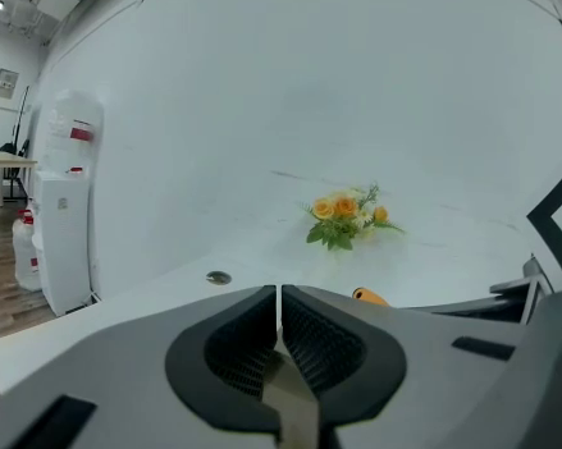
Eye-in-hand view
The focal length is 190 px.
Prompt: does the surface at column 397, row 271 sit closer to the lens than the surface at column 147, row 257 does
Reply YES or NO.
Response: YES.

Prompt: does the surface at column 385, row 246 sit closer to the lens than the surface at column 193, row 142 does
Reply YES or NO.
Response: YES.

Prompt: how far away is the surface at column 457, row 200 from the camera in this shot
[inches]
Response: Looks like 15.4 inches.

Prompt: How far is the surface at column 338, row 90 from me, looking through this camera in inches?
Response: That's 16.7 inches.

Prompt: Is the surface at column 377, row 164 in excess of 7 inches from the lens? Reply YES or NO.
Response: YES.

